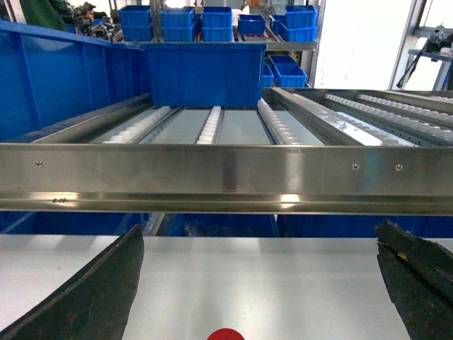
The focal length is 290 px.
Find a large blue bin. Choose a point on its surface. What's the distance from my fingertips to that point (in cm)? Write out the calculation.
Where the fingertips would meet: pixel (257, 241), depth ≈ 10.0 cm
Large blue bin: pixel (227, 81), depth ≈ 81.2 cm
Forward = object depth − fingertip depth = 81.2 − 10.0 = 71.2 cm
Right of the fingertips ≈ -2.4 cm
Down from the fingertips ≈ -29.4 cm
Distance = √(forward² + right² + down²) = √(71.2² + (-2.4)² + (-29.4)²) = 77.1 cm
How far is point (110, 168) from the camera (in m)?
0.36
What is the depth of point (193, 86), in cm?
81.8
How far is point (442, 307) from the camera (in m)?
0.07
